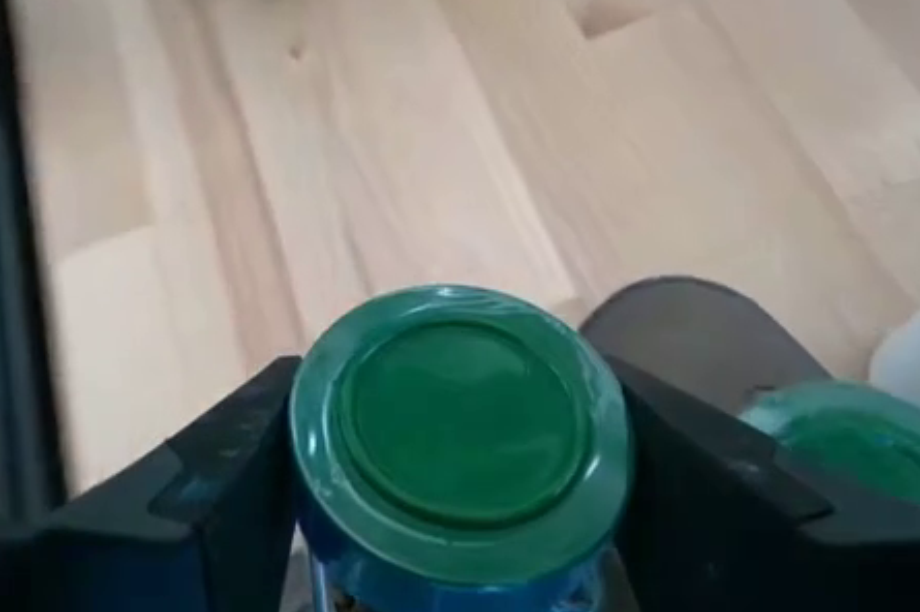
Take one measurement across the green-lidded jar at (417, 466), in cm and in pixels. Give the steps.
Actual size ≈ 3.9 cm
Endpoints: (300, 478), (634, 444)
Apparent size = √((634 - 300)² + (478 - 444)²) = 336 px
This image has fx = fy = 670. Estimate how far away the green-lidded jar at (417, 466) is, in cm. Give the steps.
Distance from the camera = focal length · actual size / apparent size = 670 · 3.9 / 336 = 7.8 cm
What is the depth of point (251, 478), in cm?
6.7
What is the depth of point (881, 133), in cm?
23.2
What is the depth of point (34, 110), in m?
0.298
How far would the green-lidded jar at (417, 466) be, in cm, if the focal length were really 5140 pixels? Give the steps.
Distance from the camera = focal length · actual size / apparent size = 5140 · 3.9 / 336 = 59.7 cm
